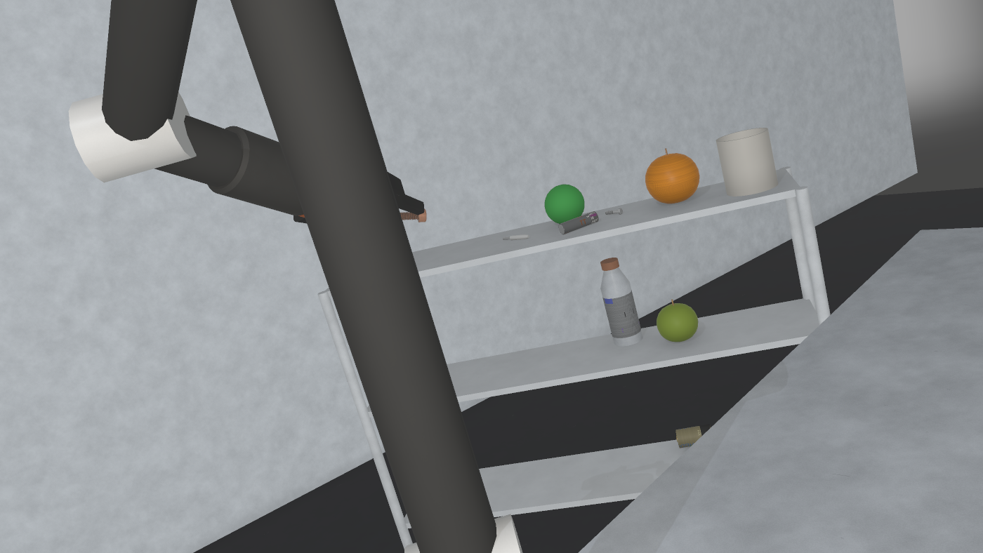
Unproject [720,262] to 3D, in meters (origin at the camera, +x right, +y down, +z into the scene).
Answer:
(1.057, -0.063, 3.789)

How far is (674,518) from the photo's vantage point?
62.4cm

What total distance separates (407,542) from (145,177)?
4.986ft

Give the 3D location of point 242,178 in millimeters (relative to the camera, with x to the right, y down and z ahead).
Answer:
(-180, -71, 593)

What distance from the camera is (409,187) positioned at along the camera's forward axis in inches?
114.85

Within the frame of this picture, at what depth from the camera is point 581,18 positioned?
3.269 meters

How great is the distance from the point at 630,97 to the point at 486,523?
3.186 meters

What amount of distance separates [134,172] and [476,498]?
0.321 meters

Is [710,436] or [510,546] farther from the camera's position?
[710,436]

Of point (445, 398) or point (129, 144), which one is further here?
point (129, 144)

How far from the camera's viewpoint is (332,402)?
9.245 feet

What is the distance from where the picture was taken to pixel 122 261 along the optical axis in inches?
95.76

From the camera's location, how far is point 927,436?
638 mm

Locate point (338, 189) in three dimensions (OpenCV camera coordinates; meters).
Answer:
(-0.068, -0.039, 0.361)

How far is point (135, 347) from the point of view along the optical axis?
2469 millimetres

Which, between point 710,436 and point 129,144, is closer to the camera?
point 129,144

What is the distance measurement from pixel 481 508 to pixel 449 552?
1.07 inches

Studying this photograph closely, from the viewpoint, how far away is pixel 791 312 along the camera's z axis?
1344 millimetres

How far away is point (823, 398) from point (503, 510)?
811 millimetres

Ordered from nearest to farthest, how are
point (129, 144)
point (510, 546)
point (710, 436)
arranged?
point (510, 546) < point (129, 144) < point (710, 436)

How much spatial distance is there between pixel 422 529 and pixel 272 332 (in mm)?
2373

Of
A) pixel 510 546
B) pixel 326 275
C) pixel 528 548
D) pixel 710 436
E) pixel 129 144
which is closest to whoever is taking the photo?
pixel 326 275

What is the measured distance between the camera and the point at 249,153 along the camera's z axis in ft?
1.943
